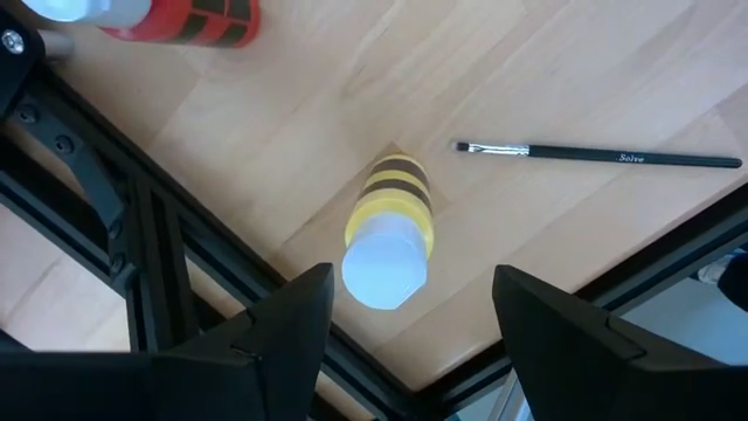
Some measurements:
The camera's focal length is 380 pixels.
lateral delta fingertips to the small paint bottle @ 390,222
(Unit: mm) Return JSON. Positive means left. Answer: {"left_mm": 6}
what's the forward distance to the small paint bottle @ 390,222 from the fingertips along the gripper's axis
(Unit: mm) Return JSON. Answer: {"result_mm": 20}
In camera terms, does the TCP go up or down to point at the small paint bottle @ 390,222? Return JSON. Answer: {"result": "up"}
